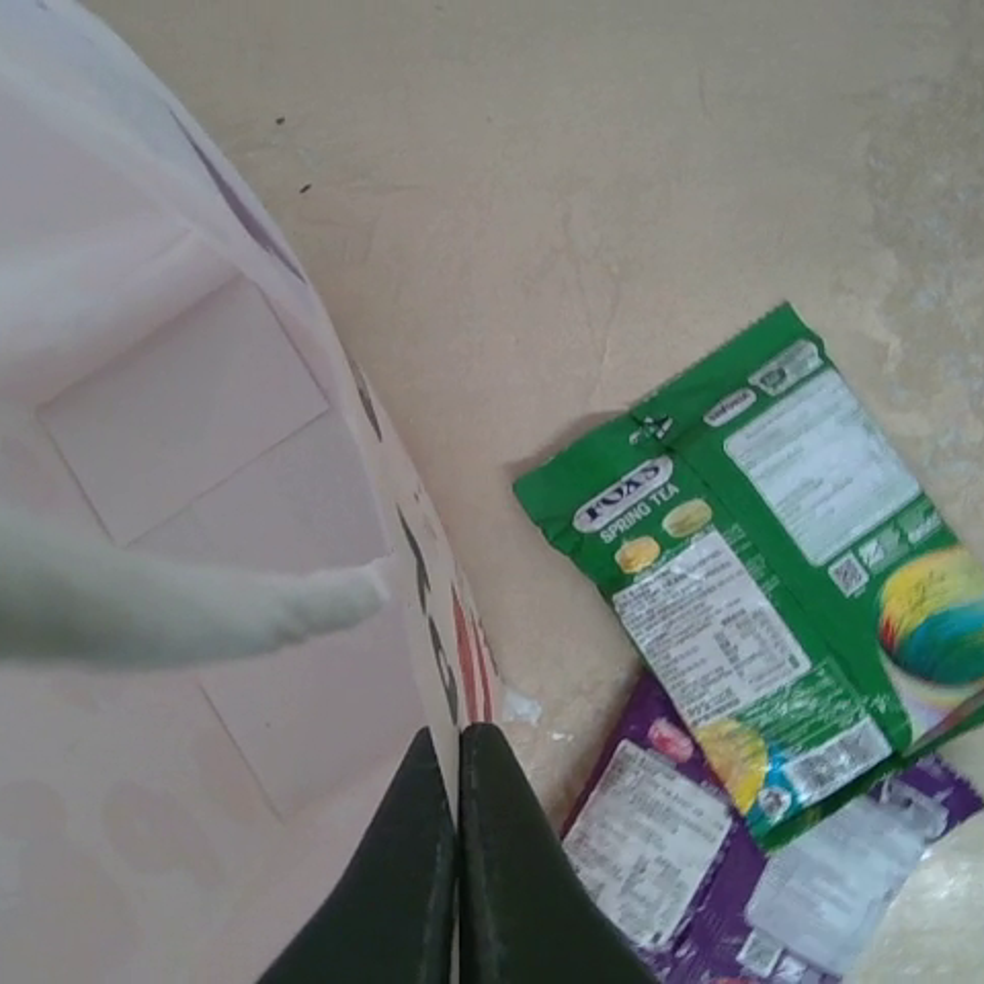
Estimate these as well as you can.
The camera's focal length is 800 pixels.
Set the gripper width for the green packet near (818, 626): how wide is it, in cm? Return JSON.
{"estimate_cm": 12.3}
